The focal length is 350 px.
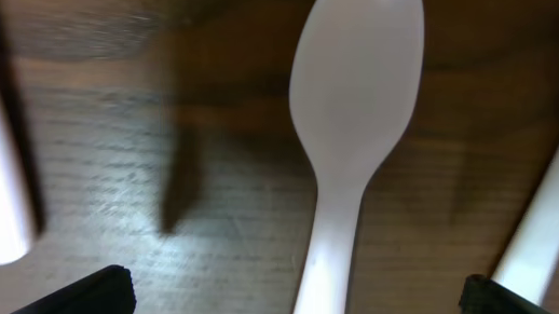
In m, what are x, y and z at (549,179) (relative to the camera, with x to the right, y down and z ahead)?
(0.084, 0.007, 0.104)

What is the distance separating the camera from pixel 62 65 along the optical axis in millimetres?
96

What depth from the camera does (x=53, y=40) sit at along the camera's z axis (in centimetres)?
9.4

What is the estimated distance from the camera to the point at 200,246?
11.4 cm

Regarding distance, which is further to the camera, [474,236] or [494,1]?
[474,236]

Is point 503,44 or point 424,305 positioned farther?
point 424,305

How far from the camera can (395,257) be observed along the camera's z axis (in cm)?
11.5

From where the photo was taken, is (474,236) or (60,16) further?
(474,236)

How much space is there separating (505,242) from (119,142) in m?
0.127

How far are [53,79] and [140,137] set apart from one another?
0.088 feet

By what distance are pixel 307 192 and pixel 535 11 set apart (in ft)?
0.260

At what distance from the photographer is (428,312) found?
4.83 inches

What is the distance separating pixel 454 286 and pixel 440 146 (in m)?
0.053

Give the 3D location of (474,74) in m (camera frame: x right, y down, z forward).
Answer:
(0.054, -0.023, 0.096)

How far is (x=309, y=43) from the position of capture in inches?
3.65

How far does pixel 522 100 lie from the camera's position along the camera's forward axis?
3.87 inches

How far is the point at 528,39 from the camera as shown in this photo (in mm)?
93

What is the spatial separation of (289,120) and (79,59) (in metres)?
0.058

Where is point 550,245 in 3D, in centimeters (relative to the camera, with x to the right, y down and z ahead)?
(8.9, 2.9, 10.9)

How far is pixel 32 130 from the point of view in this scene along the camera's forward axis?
0.333 ft

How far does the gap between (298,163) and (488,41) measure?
0.203ft
